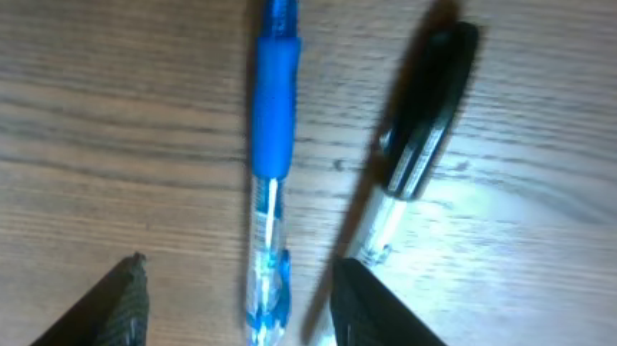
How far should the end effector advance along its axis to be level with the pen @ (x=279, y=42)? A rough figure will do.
about 4 cm
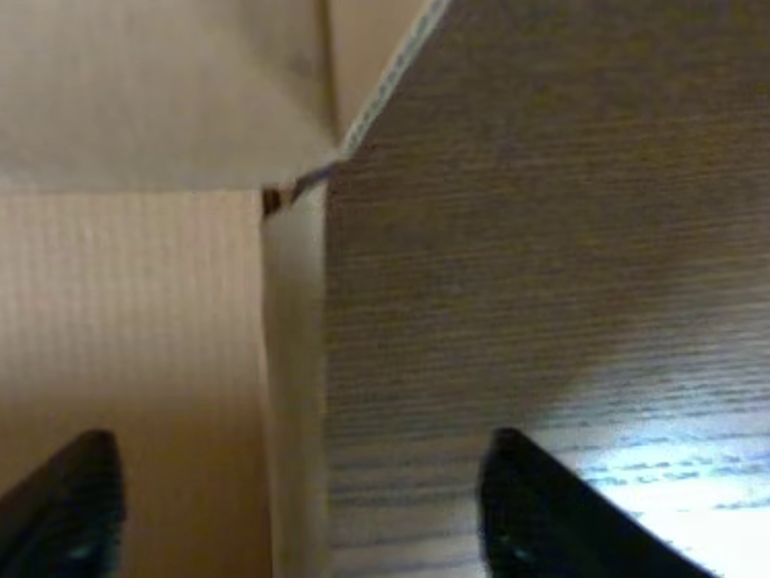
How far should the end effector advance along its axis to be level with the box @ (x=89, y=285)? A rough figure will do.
about 6 cm
